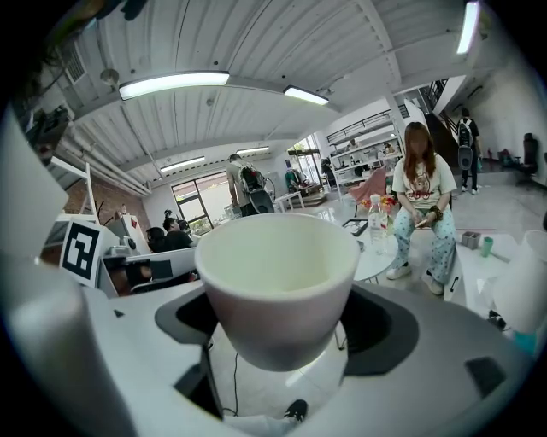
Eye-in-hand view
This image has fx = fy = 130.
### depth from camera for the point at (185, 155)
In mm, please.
Approximately 3034 millimeters.

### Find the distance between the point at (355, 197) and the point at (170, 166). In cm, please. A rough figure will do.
Approximately 425 centimeters.

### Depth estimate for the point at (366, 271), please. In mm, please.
Approximately 369 millimeters.

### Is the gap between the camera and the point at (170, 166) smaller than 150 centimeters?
No.

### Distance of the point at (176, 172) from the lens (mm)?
Approximately 3810 millimeters.

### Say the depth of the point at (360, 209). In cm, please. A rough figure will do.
Approximately 268 centimeters.

